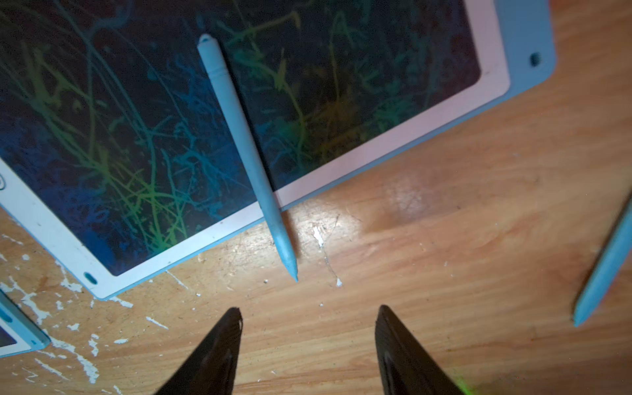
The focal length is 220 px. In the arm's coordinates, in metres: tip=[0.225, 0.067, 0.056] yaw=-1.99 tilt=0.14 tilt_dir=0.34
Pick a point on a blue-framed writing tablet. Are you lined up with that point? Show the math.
Blue-framed writing tablet: at (393, 143)
Spot straight below the gripper: (318, 257)
Error right in the picture ~ 0.035 m
Error up in the picture ~ 0.065 m
Picture right, in the arm's axes = (cos(yaw), sin(yaw)) = (cos(-1.99), sin(-1.99)) = (-0.407, -0.913)
Picture up, in the arm's axes = (-sin(yaw), cos(yaw)) = (0.913, -0.407)
Move = error right * picture right + error up * picture up = 0.035 * (-0.407, -0.913) + 0.065 * (0.913, -0.407) = (0.045, -0.058) m
Goal = tip + move = (0.225, 0.067) + (0.045, -0.058) = (0.270, 0.009) m
Length of the move = sqrt(0.045**2 + (-0.058)**2) = 0.073 m
Lined up (within 0.02 m)? 0.073 >= 0.02, so no
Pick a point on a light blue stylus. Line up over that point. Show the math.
Light blue stylus: at (246, 150)
Spot straight below the gripper: (318, 257)
Error right in the picture ~ -0.037 m
Error up in the picture ~ 0.060 m
Picture right, in the arm's axes = (cos(yaw), sin(yaw)) = (cos(-1.99), sin(-1.99)) = (-0.407, -0.913)
Picture up, in the arm's axes = (-sin(yaw), cos(yaw)) = (0.913, -0.407)
Move = error right * picture right + error up * picture up = -0.037 * (-0.407, -0.913) + 0.060 * (0.913, -0.407) = (0.070, 0.009) m
Goal = tip + move = (0.225, 0.067) + (0.070, 0.009) = (0.295, 0.076) m
Length of the move = sqrt(0.070**2 + 0.009**2) = 0.071 m
Lined up before moving (within 0.02 m)? 0.071 >= 0.02, so no
